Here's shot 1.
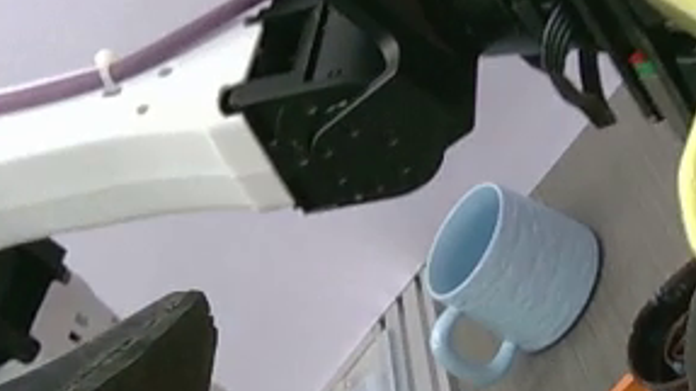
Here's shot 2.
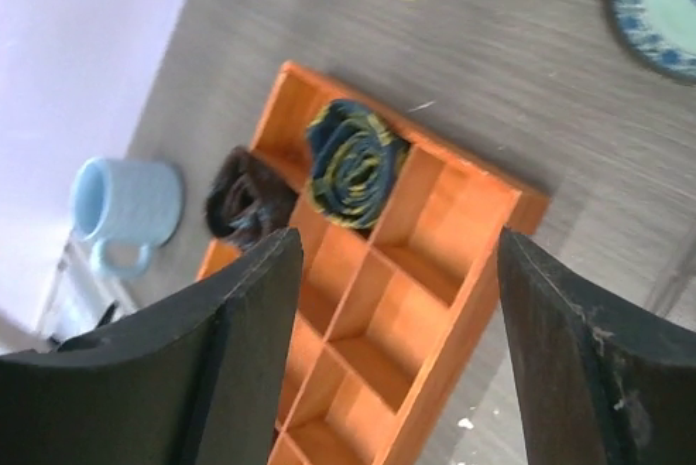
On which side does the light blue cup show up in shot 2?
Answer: left
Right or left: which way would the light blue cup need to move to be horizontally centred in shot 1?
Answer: left
